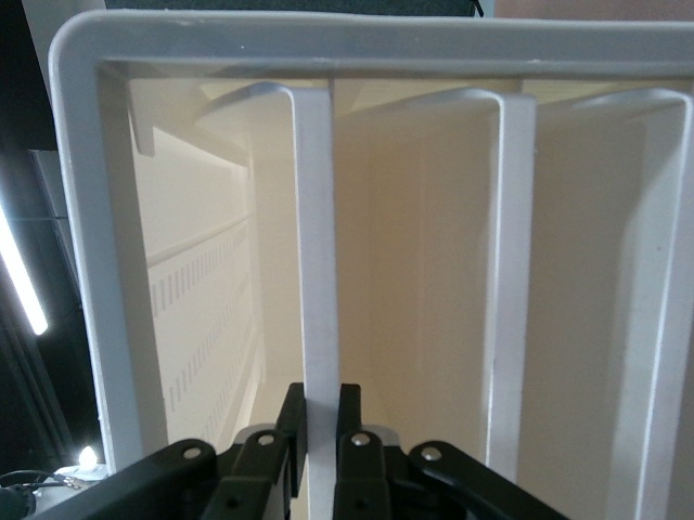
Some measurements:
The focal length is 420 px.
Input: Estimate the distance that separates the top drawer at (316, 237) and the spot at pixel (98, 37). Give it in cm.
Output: 8.0 centimetres
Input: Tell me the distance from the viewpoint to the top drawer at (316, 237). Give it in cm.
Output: 13.0 centimetres
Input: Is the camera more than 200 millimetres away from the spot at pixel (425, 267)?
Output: Yes
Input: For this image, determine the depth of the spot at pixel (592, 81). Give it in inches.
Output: 5.5 inches
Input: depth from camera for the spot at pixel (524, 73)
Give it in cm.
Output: 13.0 centimetres
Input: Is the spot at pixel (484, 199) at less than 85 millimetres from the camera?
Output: No
